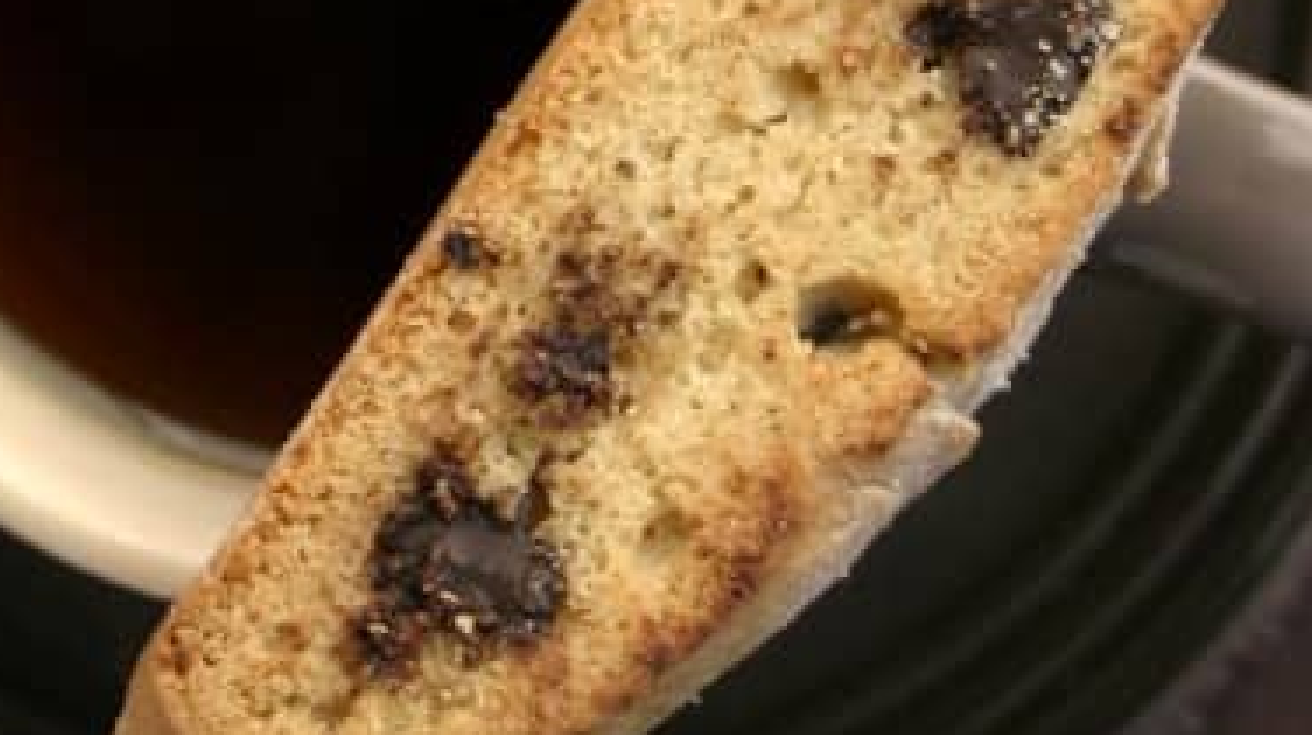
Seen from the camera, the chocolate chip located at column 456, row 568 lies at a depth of 26.4 cm.
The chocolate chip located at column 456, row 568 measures 1.4 cm across.
